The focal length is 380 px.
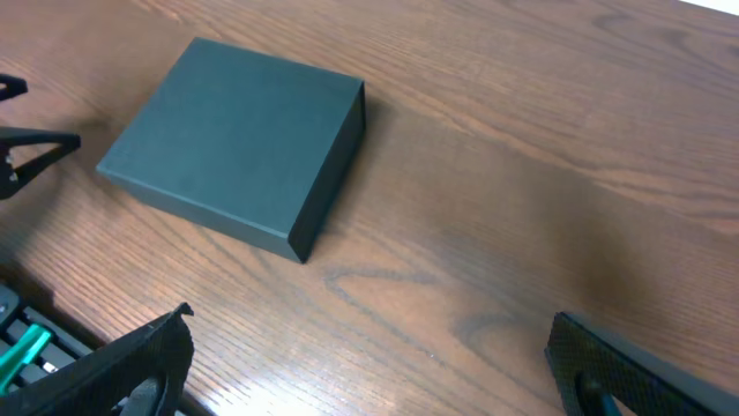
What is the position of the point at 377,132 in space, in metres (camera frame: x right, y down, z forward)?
(0.013, -0.088, 0.449)

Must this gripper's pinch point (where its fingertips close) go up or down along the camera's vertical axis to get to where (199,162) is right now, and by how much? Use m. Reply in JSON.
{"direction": "up", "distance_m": 0.075}

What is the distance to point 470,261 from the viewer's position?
0.381 meters

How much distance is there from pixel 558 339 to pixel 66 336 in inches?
16.71

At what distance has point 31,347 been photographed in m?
0.340

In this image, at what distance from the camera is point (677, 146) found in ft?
1.395

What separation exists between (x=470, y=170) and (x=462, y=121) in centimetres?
6.7

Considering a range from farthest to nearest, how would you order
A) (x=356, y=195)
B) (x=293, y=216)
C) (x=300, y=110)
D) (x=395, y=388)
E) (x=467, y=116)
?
(x=467, y=116) > (x=356, y=195) > (x=300, y=110) > (x=395, y=388) > (x=293, y=216)

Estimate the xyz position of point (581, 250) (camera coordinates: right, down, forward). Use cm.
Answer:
(22.0, 4.5, 38.1)

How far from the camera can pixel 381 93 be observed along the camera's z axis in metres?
0.474

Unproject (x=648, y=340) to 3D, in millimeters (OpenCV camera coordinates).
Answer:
(260, 124, 342)

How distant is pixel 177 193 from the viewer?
1.076 feet

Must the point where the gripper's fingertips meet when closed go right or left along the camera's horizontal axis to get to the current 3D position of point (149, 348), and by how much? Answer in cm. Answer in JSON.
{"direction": "left", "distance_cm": 4.5}

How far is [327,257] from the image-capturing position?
15.34 inches

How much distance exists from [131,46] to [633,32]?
0.694 m

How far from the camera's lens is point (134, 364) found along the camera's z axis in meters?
0.073

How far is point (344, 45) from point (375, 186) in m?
0.220

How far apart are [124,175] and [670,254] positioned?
53.4cm

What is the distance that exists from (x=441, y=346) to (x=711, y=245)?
0.968 feet

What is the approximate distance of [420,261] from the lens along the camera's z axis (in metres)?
0.383

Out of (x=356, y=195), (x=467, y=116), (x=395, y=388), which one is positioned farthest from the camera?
(x=467, y=116)

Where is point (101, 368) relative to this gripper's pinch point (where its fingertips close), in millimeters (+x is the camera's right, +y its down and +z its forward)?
(-46, -6, -30)

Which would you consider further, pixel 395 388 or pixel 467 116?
pixel 467 116

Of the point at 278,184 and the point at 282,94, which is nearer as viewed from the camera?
the point at 278,184

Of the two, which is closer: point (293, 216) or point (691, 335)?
point (293, 216)

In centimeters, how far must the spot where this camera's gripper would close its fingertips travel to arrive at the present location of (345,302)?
28.2

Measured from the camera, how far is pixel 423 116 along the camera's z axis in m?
0.457
